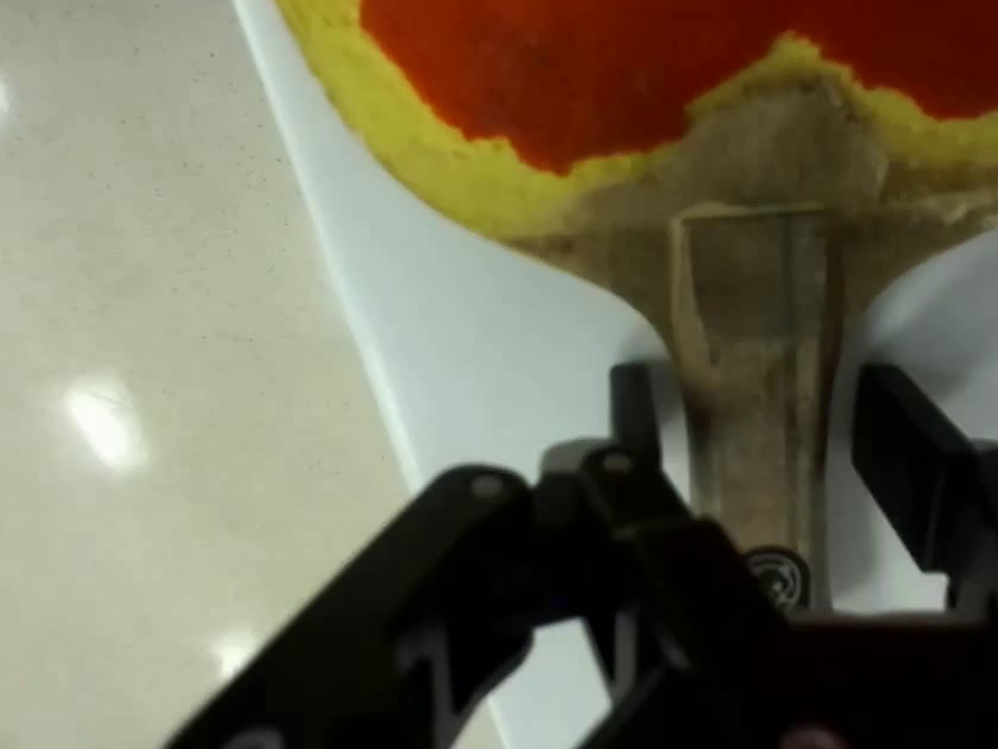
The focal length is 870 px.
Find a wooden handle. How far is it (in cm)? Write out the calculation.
Pixel: (753, 333)
Edge pixels: (689, 410), (827, 404)
Size in pixels = sqrt((827 - 689)^2 + (410 - 404)^2) = 138 px
Physical size: about 2.3 cm
Depth = focal length * physical size / size in pixels = 870 * 2.3 / 138 = 14.5 cm
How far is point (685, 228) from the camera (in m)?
0.14
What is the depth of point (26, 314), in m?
1.18
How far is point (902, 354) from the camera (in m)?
0.15
